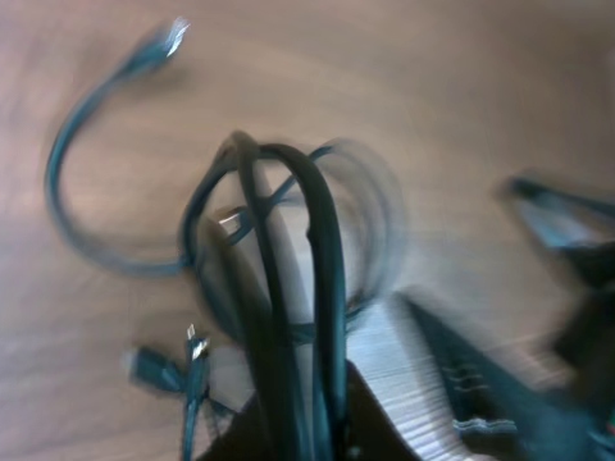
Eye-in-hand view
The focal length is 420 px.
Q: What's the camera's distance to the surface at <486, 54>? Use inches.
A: around 24 inches
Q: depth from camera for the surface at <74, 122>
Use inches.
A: around 10 inches
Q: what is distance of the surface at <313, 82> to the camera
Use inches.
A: around 15 inches
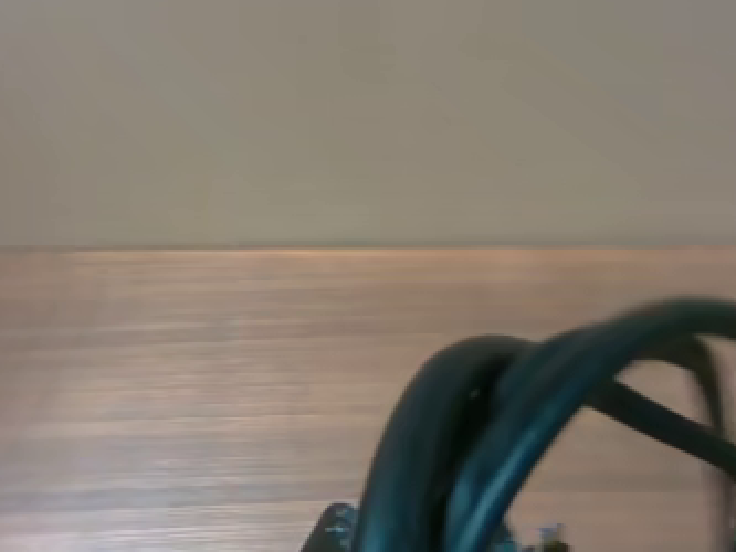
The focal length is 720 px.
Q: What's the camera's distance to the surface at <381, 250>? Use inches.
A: around 24 inches
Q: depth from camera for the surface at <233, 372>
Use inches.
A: around 21 inches
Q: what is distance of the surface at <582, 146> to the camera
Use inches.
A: around 21 inches
